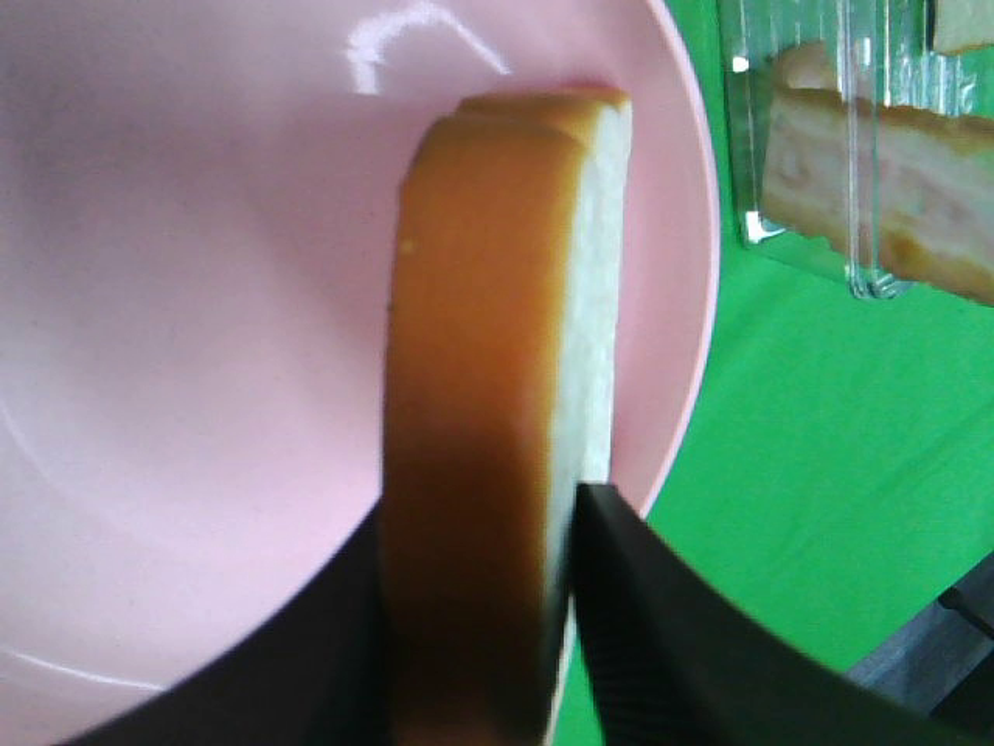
Input: Determine the displacement, expressed in the gripper frame, that brings the fingertips to the plate near column 205, row 156.
[1] left: 5.6 centimeters, then down: 5.2 centimeters, then forward: 5.3 centimeters [2] right: 5.6 centimeters, then up: 5.2 centimeters, then forward: 5.3 centimeters [3] right: 5.6 centimeters, then down: 5.2 centimeters, then forward: 5.3 centimeters [4] left: 5.6 centimeters, then up: 5.2 centimeters, then forward: 5.3 centimeters
Output: 4
Input: tool tip to the slice near column 502, row 288, in tool frame
[1] right: 0.0 centimeters, then up: 5.1 centimeters, then back: 3.2 centimeters [2] right: 0.0 centimeters, then down: 5.1 centimeters, then back: 3.2 centimeters
Output: 1
